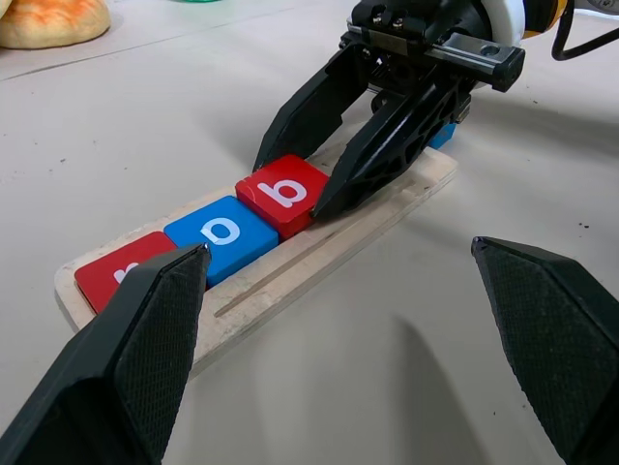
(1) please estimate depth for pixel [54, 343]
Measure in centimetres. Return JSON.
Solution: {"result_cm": 12.0}
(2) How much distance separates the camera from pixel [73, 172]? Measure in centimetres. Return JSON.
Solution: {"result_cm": 18.7}
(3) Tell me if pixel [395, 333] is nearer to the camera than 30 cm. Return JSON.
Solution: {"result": true}
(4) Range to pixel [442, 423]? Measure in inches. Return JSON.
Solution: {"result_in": 4.3}
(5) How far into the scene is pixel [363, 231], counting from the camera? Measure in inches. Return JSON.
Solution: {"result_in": 6.4}
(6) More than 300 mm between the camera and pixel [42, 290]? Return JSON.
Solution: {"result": false}
